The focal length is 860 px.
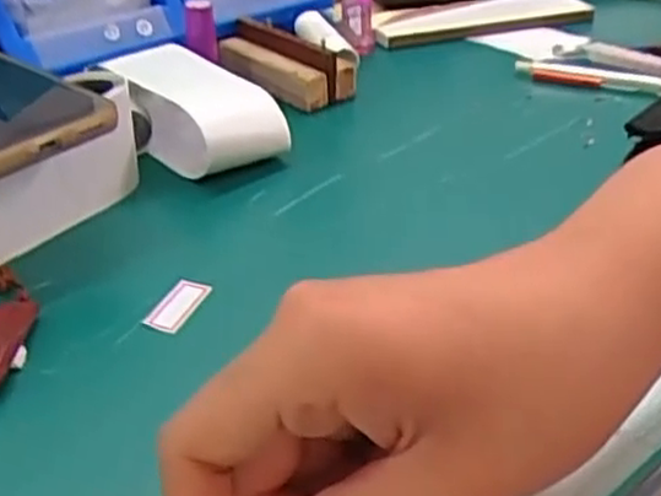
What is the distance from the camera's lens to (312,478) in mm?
234

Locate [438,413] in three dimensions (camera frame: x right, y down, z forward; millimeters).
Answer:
(26, 39, 204)

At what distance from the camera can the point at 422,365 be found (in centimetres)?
20.2

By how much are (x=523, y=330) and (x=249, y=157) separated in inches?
10.61

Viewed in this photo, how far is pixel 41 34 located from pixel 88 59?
0.100 ft

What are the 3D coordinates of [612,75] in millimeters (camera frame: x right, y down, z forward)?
(175, -107, 540)

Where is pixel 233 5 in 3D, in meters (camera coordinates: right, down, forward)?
(-0.064, -0.159, 0.562)

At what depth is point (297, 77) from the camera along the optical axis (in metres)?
0.510

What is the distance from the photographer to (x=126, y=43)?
0.511 metres

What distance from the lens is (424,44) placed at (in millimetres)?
596

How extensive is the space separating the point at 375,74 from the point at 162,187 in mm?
177

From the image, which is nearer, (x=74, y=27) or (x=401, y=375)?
(x=401, y=375)

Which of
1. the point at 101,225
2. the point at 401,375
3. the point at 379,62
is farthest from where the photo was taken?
the point at 379,62

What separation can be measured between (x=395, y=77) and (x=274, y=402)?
38.5cm

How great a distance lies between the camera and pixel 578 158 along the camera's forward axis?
1.556 feet

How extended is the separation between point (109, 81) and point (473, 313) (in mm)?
270

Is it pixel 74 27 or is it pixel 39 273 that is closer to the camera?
pixel 39 273

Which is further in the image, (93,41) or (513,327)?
(93,41)

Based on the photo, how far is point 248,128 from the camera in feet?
1.478

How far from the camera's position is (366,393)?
20.0cm

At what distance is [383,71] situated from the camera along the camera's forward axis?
561 millimetres

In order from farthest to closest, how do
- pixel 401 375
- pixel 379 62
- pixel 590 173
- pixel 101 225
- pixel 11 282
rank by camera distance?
pixel 379 62 → pixel 590 173 → pixel 101 225 → pixel 11 282 → pixel 401 375
